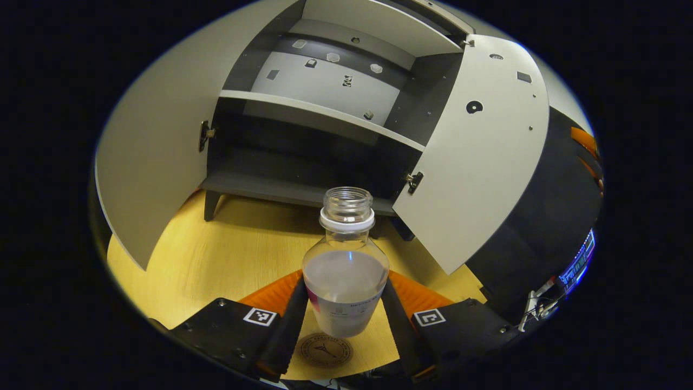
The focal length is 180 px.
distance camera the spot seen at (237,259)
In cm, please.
25.2 cm
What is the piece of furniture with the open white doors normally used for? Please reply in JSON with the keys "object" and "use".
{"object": "cabinet", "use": "storing things on shelves behind doors"}
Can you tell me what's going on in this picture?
A gripper with black and orange fingers holds an uncapped clear bottle over a yellowish wooden surface, in front of a dark and white cabinet with its doors open.
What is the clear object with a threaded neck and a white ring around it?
It is an open, see-through bottle with no cap on it.
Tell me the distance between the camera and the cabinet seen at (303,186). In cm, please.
34.0 cm
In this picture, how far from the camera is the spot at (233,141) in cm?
41.2 cm
